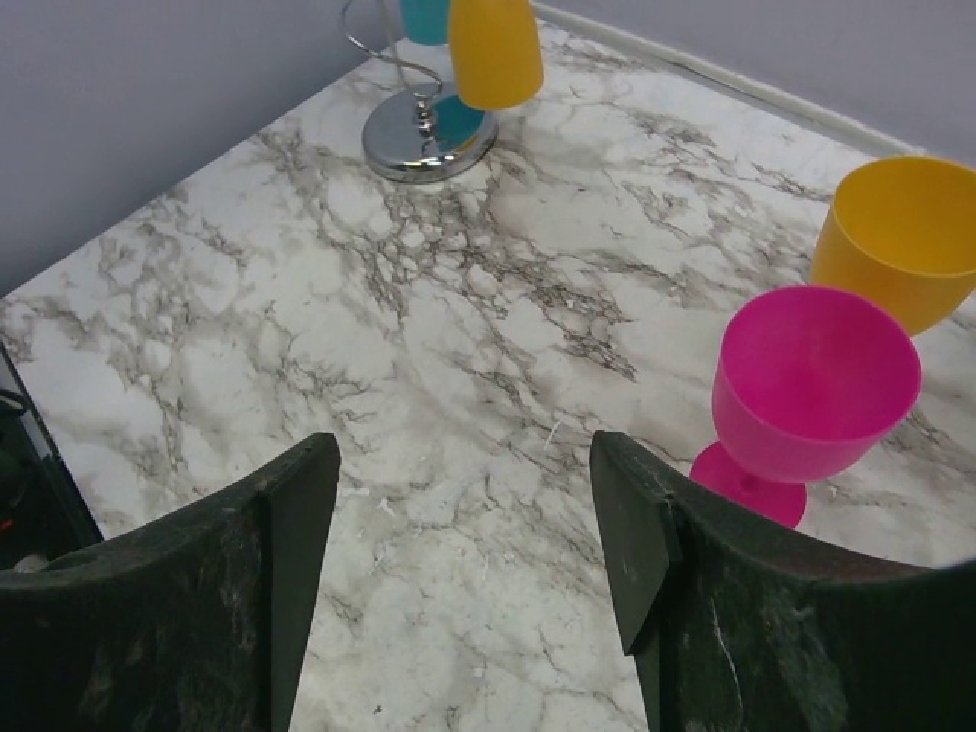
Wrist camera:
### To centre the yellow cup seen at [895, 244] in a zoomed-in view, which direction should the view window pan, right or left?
right

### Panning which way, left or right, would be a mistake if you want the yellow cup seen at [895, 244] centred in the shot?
left

